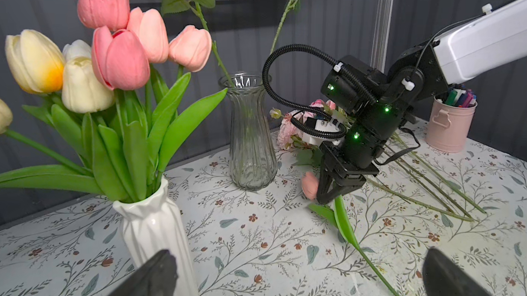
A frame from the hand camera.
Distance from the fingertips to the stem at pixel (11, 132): 9 inches.
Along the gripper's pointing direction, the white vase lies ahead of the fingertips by 5 inches.
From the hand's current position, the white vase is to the left.
